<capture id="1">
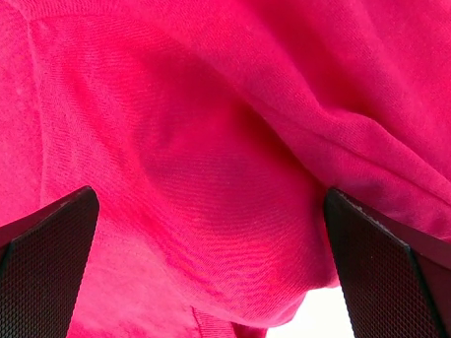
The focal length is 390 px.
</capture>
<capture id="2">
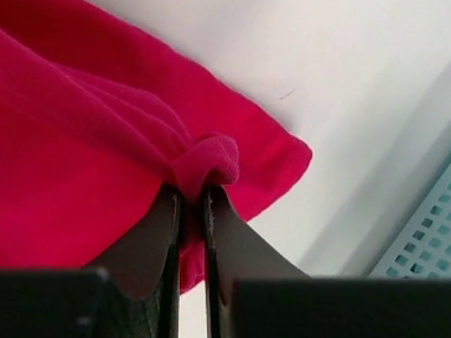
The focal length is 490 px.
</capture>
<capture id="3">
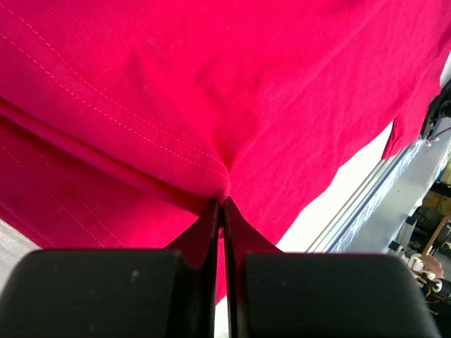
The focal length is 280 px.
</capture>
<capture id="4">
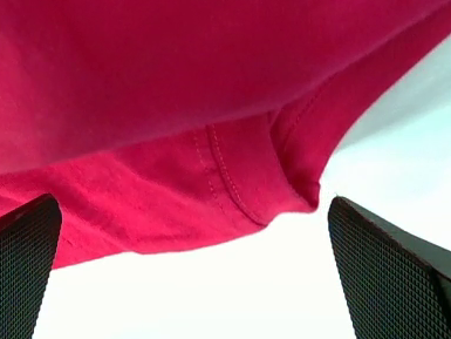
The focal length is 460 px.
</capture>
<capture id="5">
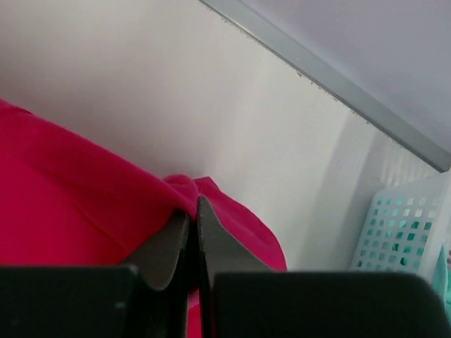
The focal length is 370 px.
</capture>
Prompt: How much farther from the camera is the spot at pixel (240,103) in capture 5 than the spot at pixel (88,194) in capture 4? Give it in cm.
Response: 15.3cm

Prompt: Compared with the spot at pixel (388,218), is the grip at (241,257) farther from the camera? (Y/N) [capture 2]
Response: N

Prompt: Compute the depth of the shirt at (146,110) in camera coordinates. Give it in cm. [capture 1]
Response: 15.0cm

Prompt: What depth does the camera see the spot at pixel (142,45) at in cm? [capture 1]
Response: 14.3cm

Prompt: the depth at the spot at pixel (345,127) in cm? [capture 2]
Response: 29.4cm

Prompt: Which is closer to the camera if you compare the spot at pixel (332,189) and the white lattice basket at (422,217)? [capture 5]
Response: the white lattice basket at (422,217)

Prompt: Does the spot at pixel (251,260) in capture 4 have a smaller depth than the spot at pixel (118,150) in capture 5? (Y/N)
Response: Y

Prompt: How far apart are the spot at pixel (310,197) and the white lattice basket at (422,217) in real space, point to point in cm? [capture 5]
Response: 9.4cm

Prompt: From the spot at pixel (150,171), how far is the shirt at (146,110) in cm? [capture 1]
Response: 2.4cm

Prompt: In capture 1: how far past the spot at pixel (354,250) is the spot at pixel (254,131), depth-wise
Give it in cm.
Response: 2.3cm

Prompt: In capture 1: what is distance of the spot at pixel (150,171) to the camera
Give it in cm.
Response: 15.5cm

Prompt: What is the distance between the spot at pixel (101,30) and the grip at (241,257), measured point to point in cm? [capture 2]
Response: 13.5cm

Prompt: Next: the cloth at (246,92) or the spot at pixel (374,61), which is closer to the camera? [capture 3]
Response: the cloth at (246,92)

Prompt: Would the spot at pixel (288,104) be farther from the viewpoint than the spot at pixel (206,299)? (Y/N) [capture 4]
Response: N

